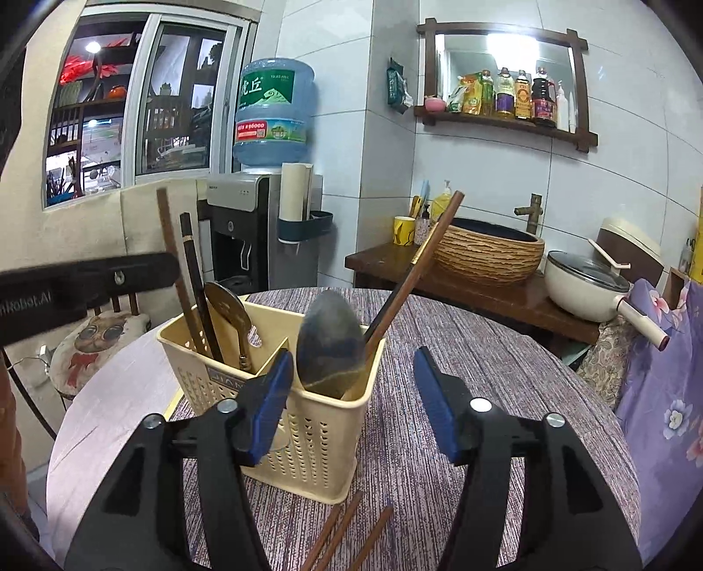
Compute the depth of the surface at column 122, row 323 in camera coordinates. 53.0 centimeters.
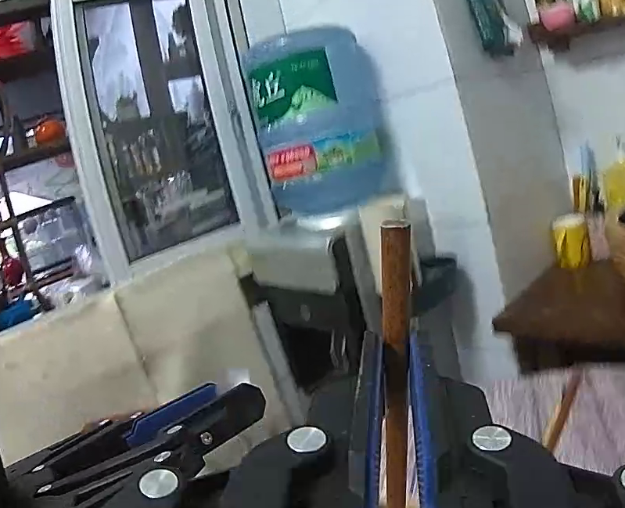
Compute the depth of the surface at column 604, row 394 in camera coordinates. 53.9 centimeters.
